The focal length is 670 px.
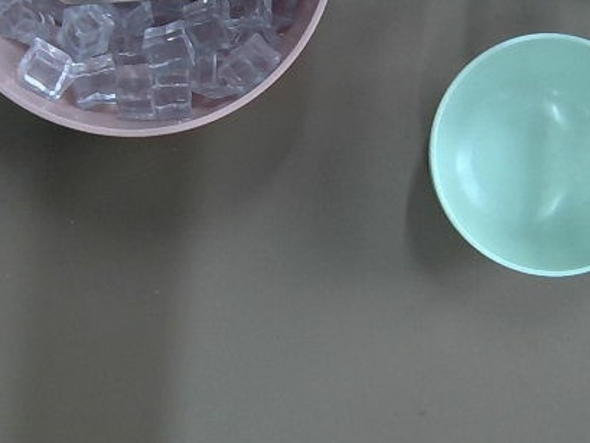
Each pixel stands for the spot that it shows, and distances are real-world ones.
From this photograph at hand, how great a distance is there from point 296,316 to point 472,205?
127 millimetres

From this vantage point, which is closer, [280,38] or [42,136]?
[280,38]

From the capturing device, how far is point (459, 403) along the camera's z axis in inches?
16.48

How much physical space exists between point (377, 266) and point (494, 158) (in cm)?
9.9

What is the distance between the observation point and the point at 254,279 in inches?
16.21

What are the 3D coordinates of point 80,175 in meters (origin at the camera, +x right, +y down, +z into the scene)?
(-0.132, -0.028, 0.406)

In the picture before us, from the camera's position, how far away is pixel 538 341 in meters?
0.42

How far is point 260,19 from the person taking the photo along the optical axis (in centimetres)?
34.8

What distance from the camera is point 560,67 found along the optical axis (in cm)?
38.5

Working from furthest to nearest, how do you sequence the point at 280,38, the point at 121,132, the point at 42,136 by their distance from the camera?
the point at 42,136 → the point at 280,38 → the point at 121,132

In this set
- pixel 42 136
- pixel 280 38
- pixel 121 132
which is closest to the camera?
pixel 121 132

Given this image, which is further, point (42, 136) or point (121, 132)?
point (42, 136)

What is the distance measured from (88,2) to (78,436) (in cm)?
25.1

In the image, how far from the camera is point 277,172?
413 millimetres

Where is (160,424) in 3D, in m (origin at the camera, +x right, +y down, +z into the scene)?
(-0.081, 0.122, 0.408)

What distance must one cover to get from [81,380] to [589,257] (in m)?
0.30

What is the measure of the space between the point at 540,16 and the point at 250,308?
0.26m

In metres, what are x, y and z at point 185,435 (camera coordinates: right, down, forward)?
(-0.066, 0.128, 0.409)

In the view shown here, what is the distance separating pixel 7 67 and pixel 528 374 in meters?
0.35

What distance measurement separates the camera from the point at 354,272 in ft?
1.36

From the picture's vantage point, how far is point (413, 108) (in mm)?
418

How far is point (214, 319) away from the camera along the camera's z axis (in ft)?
1.34
